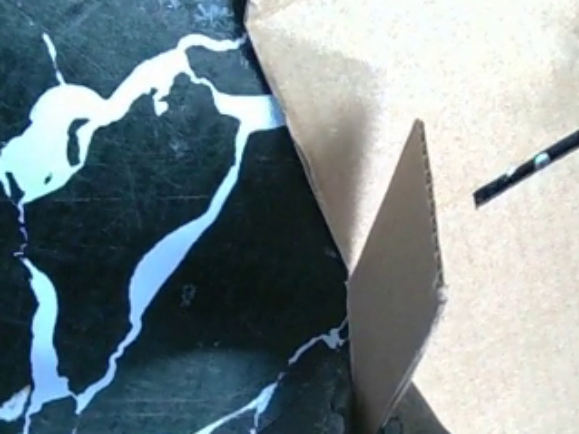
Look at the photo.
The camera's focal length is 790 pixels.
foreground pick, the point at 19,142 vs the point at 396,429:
the point at 396,429
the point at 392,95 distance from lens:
0.14 m
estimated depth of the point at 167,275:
0.14 m
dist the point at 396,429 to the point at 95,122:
0.07 m
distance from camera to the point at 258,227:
0.15 m
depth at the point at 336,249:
0.15 m
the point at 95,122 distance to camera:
0.13 m
